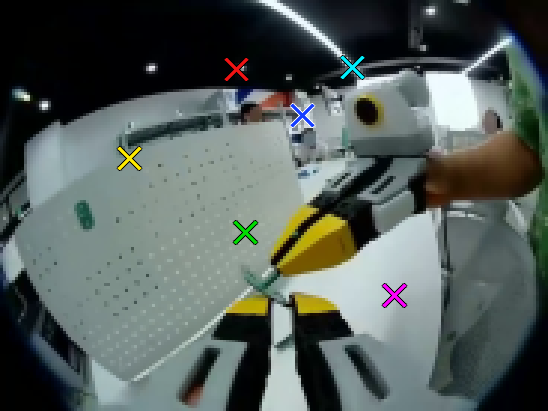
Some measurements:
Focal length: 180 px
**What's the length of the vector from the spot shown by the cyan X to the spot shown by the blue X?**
about 194 cm

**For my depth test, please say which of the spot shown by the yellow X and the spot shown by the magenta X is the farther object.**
the spot shown by the magenta X

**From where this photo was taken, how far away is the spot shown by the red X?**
about 271 cm

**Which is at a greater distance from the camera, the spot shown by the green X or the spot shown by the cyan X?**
the spot shown by the cyan X

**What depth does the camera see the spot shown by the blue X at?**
about 442 cm

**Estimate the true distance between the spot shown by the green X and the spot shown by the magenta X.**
about 35 cm

